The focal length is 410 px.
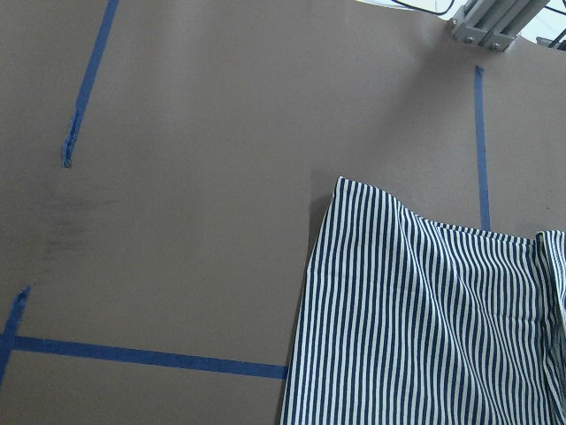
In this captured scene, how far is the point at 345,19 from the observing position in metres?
0.456

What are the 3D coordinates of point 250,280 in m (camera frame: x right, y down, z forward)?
(-0.028, 0.056, 0.350)

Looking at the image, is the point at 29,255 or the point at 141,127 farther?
the point at 141,127

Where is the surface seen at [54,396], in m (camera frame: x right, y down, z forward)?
(-0.167, 0.133, 0.299)

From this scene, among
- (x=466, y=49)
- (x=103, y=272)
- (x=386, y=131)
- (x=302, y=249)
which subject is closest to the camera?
(x=103, y=272)

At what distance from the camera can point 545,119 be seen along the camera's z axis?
46.2 centimetres

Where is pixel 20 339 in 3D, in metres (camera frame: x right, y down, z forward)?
(-0.197, 0.093, 0.307)

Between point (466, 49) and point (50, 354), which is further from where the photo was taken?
point (466, 49)

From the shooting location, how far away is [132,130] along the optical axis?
1.224ft

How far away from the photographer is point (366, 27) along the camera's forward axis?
457 millimetres

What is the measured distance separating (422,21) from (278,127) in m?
0.226

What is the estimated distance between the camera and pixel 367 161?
0.406 meters

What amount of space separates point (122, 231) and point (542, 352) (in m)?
0.387

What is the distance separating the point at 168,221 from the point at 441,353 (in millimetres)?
262

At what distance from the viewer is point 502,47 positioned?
471 mm

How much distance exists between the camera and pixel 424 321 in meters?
0.362

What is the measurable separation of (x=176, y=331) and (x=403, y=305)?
0.640 ft

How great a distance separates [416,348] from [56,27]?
0.445 metres

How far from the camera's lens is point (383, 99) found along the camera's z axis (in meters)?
0.431

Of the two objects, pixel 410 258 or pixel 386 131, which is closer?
pixel 410 258

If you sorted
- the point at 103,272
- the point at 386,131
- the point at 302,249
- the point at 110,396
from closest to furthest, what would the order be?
the point at 110,396 < the point at 103,272 < the point at 302,249 < the point at 386,131

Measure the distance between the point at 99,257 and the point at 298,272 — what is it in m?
0.165

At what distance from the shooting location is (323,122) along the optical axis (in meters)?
0.410
